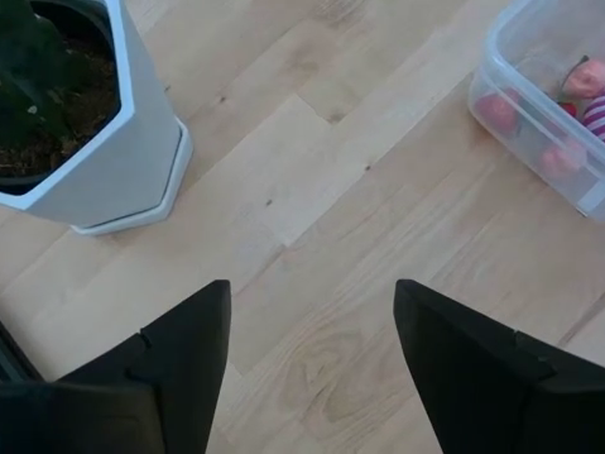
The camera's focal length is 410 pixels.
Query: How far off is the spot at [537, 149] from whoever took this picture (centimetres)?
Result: 29.8
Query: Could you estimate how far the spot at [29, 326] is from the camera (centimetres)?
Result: 31.6
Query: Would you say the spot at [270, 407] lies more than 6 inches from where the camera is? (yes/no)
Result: Yes.
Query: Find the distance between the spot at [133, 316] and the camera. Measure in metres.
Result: 0.316
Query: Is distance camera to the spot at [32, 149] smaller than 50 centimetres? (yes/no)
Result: Yes.
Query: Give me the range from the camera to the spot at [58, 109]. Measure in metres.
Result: 0.213
